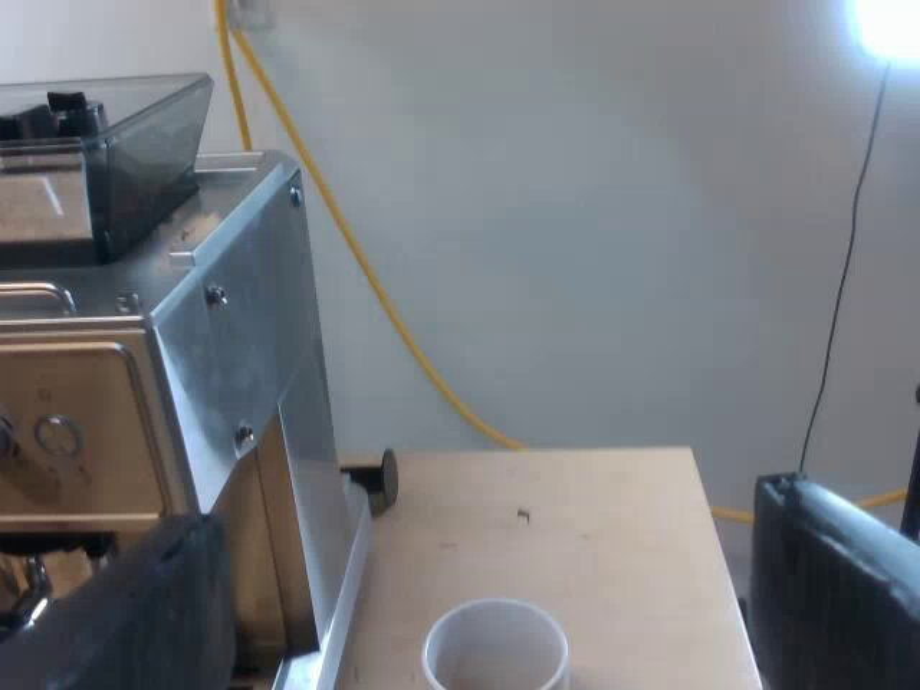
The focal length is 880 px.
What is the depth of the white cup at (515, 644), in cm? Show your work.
Actual span ≈ 8.0 cm
Endpoints: (424, 644), (568, 644)
Span in pixels = 568 − 424 = 144 px
Depth = focal length × actual span ÷ span in pixels = 880 × 8.0 ÷ 144 = 48.9 cm
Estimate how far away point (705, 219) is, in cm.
115.5
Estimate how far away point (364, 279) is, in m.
1.223
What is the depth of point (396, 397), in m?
1.296
